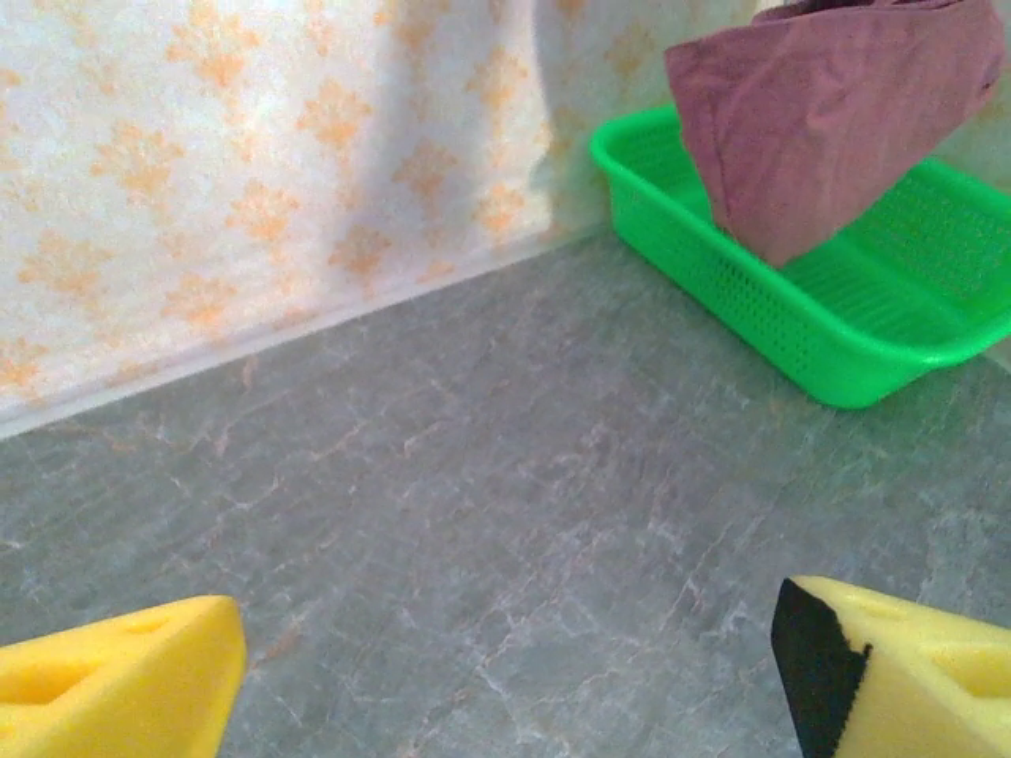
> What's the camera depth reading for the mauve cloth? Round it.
0.39 m
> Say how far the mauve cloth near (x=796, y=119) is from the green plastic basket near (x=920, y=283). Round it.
0.29 m
